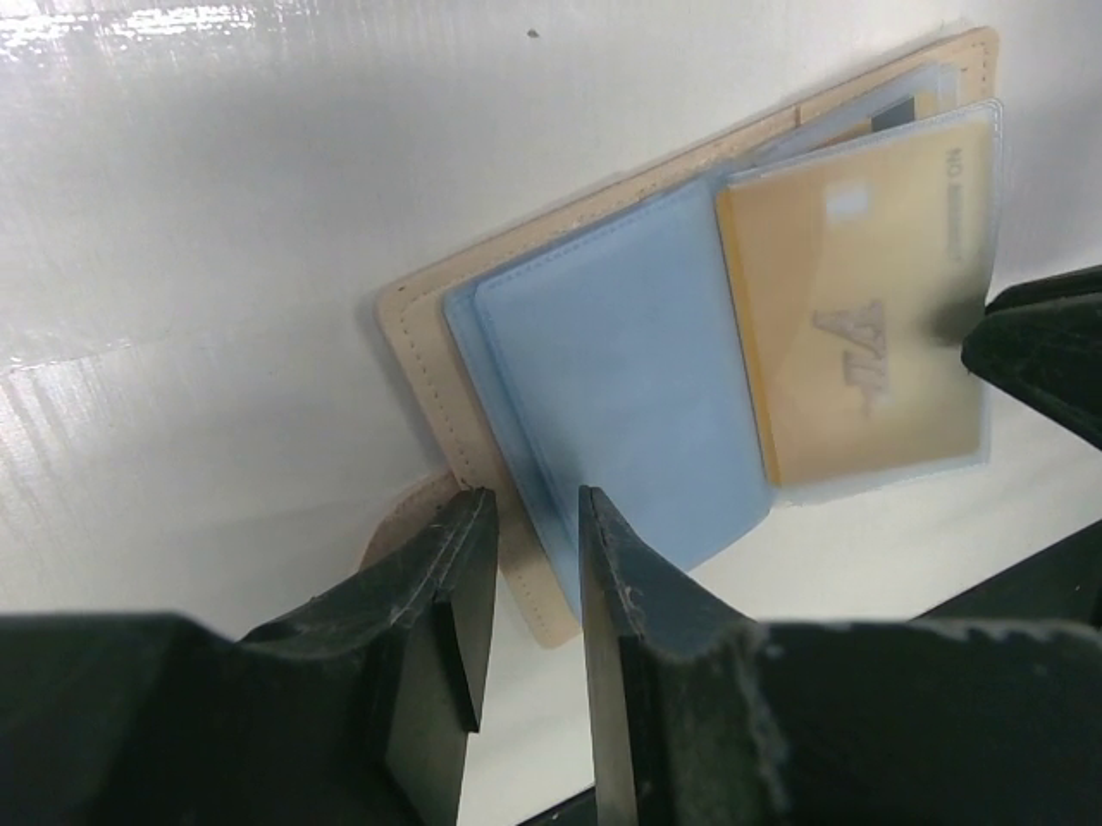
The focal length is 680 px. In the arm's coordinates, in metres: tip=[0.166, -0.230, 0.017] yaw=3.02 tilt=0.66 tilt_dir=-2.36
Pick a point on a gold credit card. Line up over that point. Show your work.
Gold credit card: at (858, 245)
Going straight down, the gripper lands at: (536, 491)
Offset right in the picture ≈ 0.072 m
Offset up in the picture ≈ 0.051 m
Picture right, in the arm's axes = (cos(yaw), sin(yaw)) = (cos(3.02), sin(3.02)) = (-0.993, 0.121)
Picture up, in the arm's axes = (-sin(yaw), cos(yaw)) = (-0.121, -0.993)
Move = offset right × picture right + offset up × picture up = 0.072 × (-0.993, 0.121) + 0.051 × (-0.121, -0.993) = (-0.078, -0.042) m
Goal = tip + move = (0.166, -0.230) + (-0.078, -0.042) = (0.088, -0.272) m
Length of the move = √((-0.078)² + (-0.042)²) = 0.089 m
Lined up before moving (within 0.02 m)? 0.089 ≥ 0.02, so no
